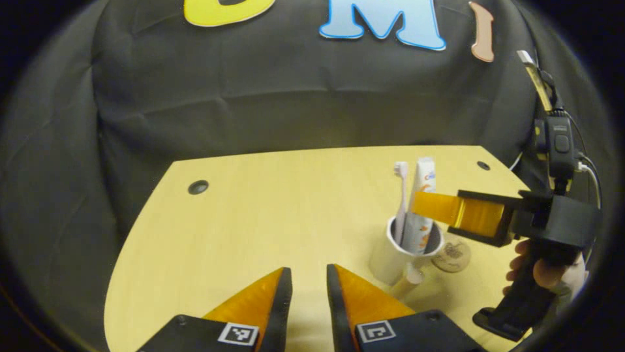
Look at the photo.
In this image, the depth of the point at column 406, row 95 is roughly 568 millimeters.
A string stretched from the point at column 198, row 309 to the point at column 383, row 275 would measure 284 millimeters.
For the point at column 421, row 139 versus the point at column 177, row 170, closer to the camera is the point at column 177, row 170.
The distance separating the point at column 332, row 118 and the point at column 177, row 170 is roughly 508 millimeters.
